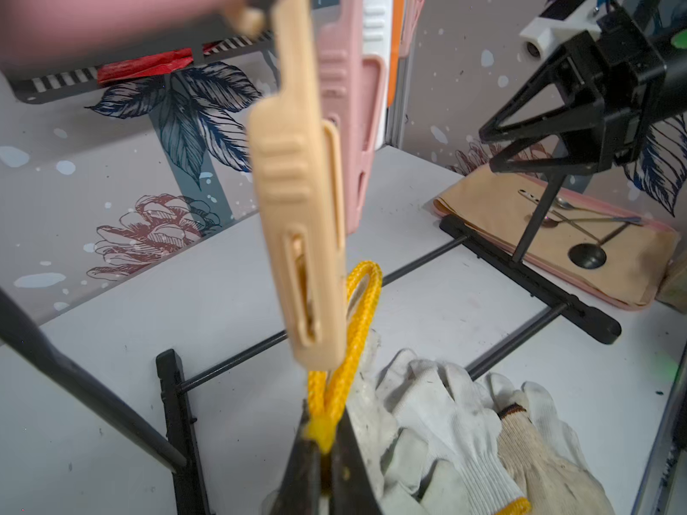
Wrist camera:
> what depth is point <248, 362> at
Roughly is fine.
Along the camera's viewing axis, point <248, 362> is 42 centimetres out.
> Can you tell me whether point <644, 252> or point <593, 62> is closer to the camera?
Of point <593, 62> and point <644, 252>, the one nearer the lens is point <593, 62>.
> I need to know: is point <72, 60> over 20 centimetres from the camera? (Y/N)
Y
